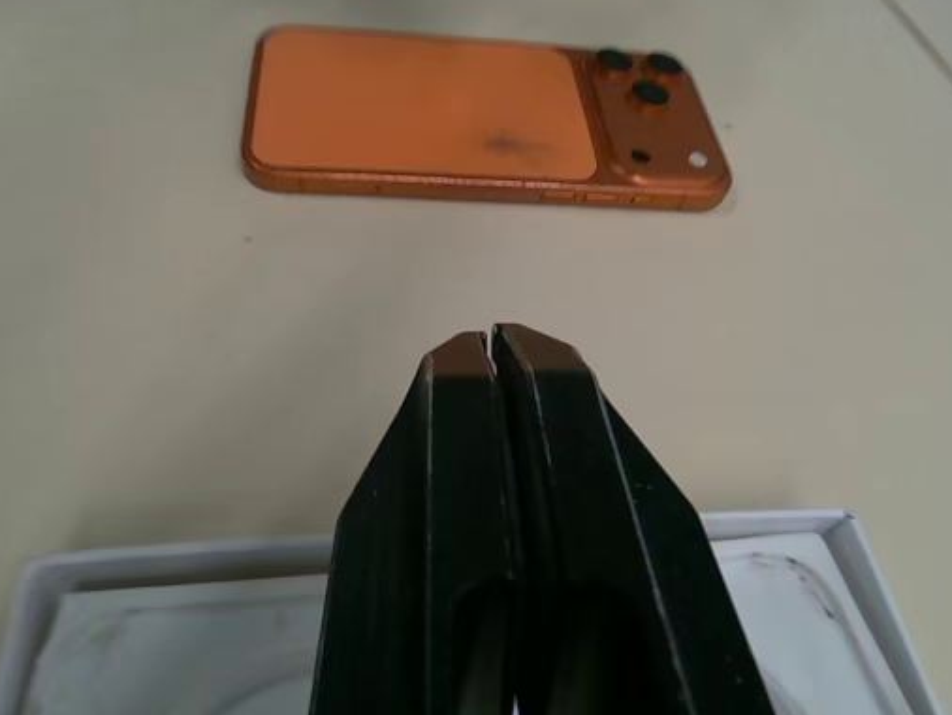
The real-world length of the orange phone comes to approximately 6.4 inches.
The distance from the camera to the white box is 6.8 inches.
